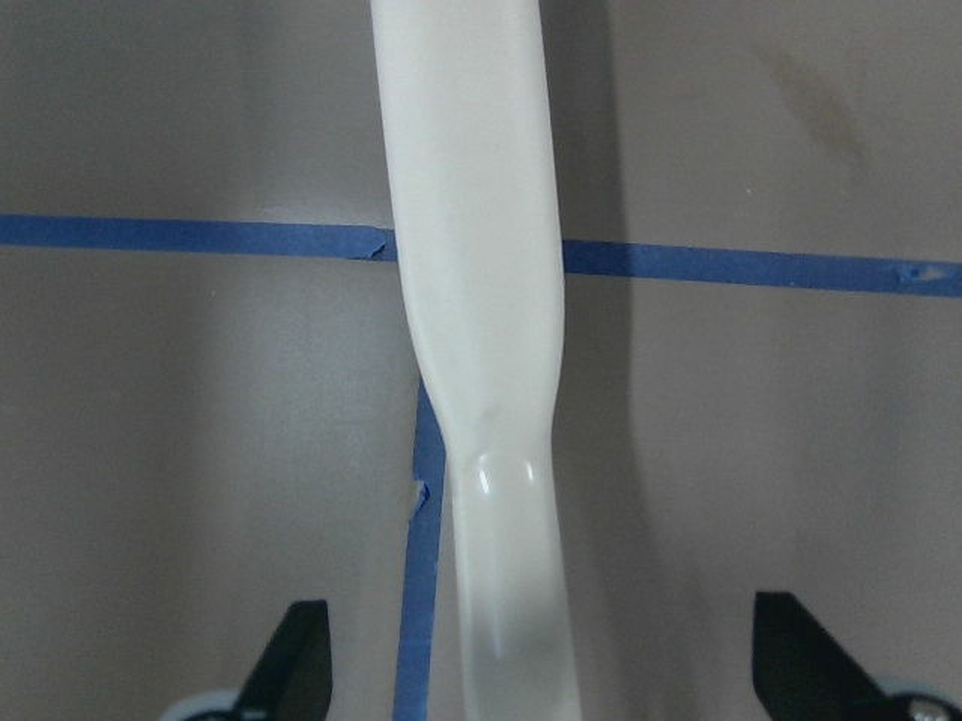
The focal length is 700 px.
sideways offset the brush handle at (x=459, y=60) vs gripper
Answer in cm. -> About 1.7 cm left, I think.
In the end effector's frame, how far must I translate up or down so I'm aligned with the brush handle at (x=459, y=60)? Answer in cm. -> You'd move 12.5 cm up.
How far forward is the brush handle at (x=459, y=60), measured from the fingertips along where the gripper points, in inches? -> Approximately 0.5 in.
